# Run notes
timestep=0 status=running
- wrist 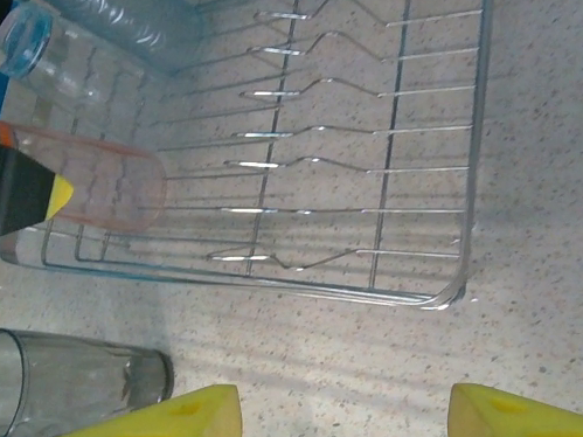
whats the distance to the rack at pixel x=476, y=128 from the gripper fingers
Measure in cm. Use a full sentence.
The separation between the fingertips and the rack at pixel x=476, y=128 measures 28.2 cm.
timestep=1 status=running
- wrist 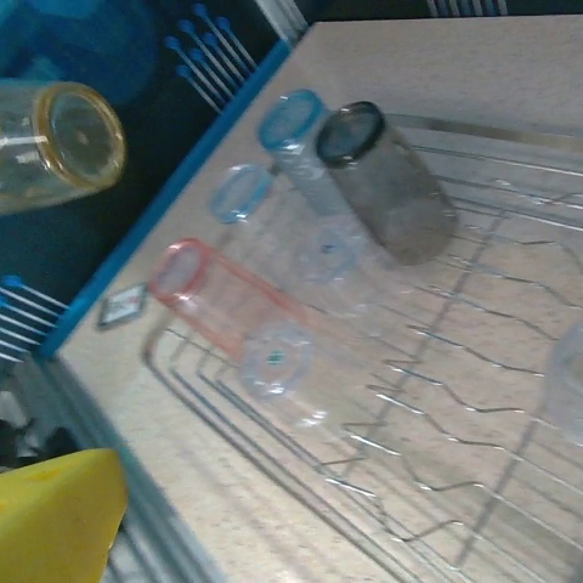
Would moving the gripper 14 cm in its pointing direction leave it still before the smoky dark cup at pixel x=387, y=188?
Yes.
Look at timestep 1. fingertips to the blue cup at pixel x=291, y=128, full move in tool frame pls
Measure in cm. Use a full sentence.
The fingertips will meet the blue cup at pixel x=291, y=128 after a gripper-frame move of 5.5 cm left, 2.2 cm up and 36.1 cm forward.
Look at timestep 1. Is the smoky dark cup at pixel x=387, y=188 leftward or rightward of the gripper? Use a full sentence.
To bring the tool in line with the smoky dark cup at pixel x=387, y=188, nudge it right.
